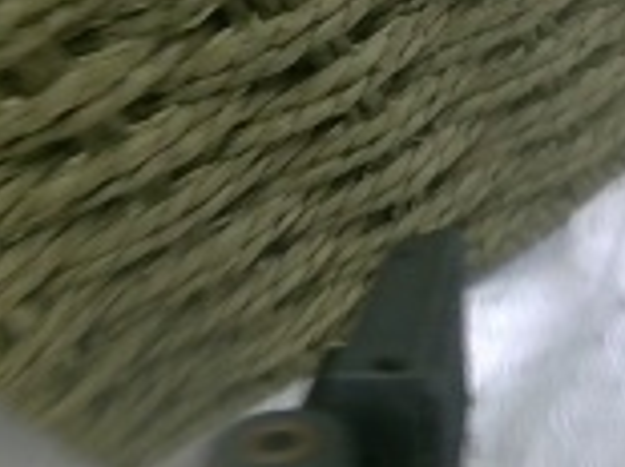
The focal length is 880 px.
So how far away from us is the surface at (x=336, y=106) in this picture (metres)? 0.117 metres
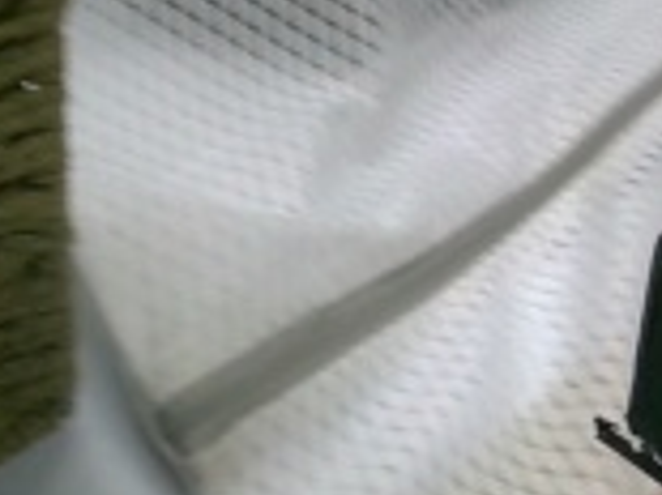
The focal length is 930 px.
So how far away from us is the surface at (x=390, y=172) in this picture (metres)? 0.281 metres
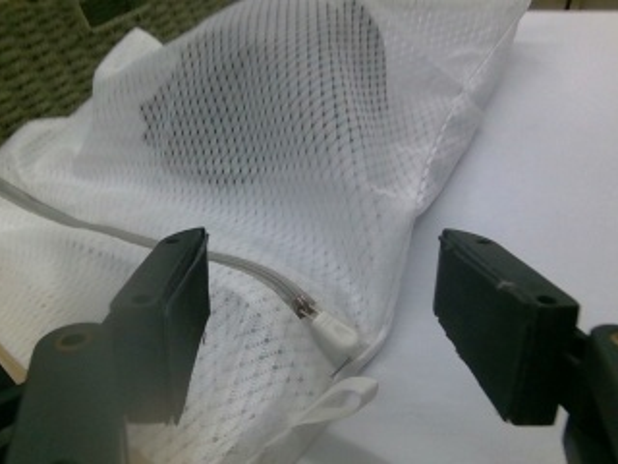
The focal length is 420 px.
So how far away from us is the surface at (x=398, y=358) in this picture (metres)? 0.195 metres
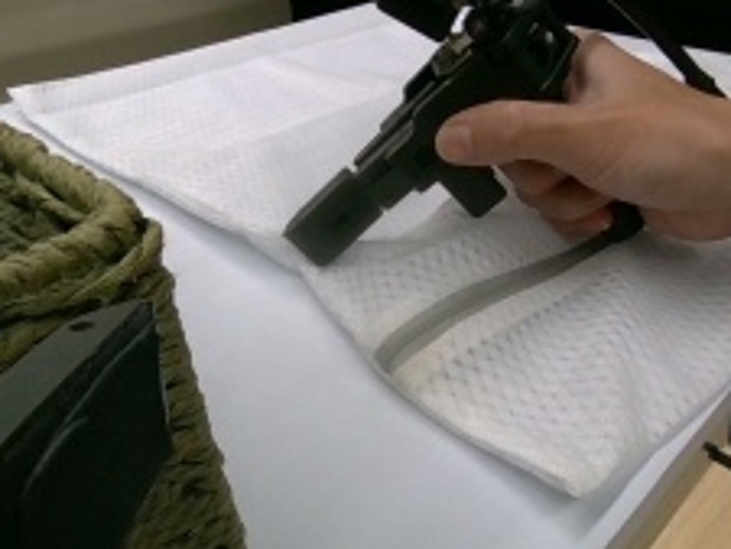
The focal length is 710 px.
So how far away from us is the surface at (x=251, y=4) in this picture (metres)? 1.673 metres
